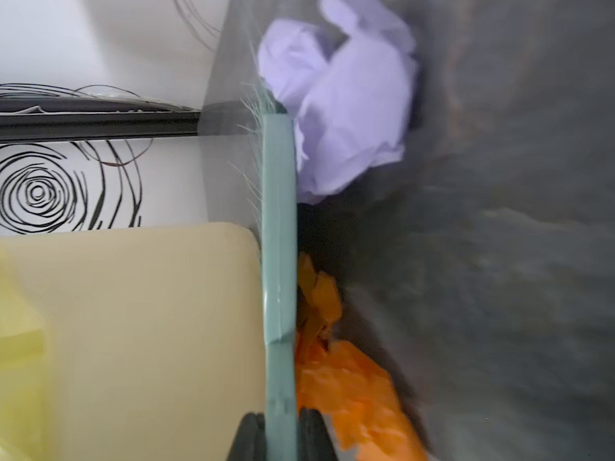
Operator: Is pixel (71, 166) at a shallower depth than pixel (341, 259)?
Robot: no
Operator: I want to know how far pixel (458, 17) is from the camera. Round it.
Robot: 8 centimeters
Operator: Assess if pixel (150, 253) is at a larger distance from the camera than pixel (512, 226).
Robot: yes
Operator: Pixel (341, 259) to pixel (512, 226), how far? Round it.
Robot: 7 centimeters
